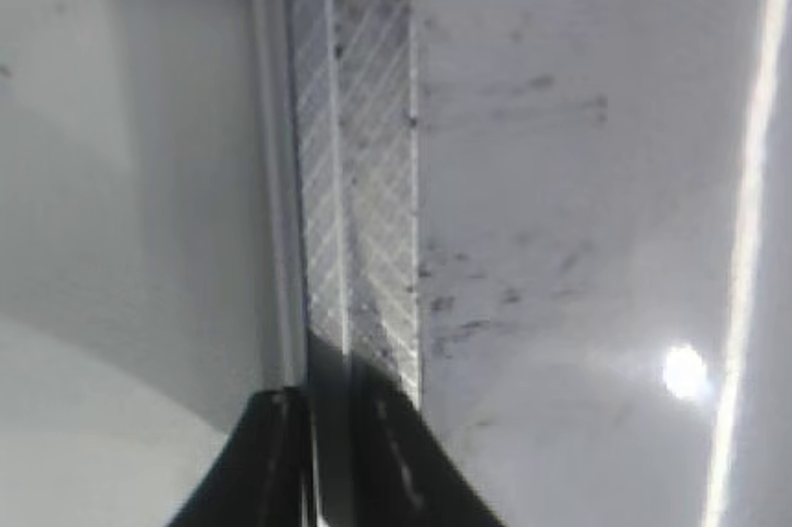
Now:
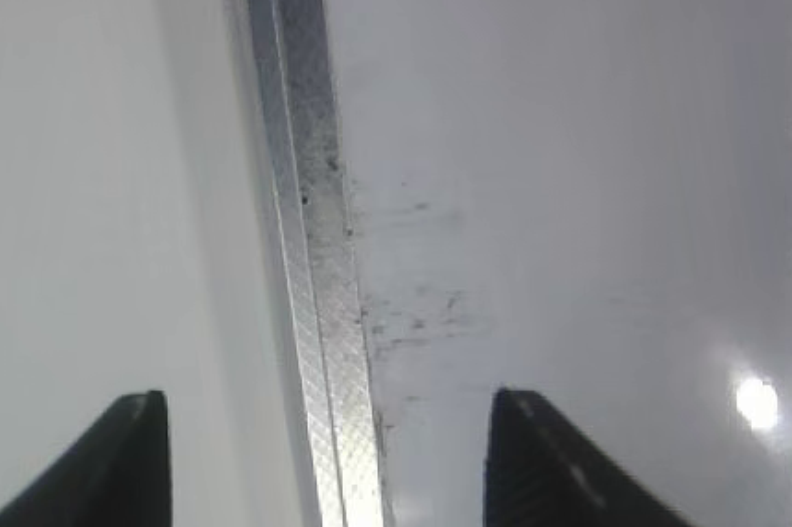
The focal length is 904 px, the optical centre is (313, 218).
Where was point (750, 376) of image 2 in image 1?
out of view
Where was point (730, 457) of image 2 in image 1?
out of view
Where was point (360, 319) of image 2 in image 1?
[415, 285]
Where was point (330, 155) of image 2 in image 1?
out of view
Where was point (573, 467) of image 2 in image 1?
on the gripper
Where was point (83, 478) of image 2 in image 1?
on the gripper
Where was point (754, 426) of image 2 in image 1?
out of view
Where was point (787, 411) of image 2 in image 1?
out of view
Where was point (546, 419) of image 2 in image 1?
on the gripper
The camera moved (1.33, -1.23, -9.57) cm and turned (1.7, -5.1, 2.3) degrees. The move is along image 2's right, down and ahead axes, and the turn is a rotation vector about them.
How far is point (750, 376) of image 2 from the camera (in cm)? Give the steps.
Same point in image 1: out of view, so can't triangulate
Depth: about 24.5 cm
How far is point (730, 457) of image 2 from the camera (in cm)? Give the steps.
Same point in image 1: out of view, so can't triangulate
Depth: about 25.2 cm
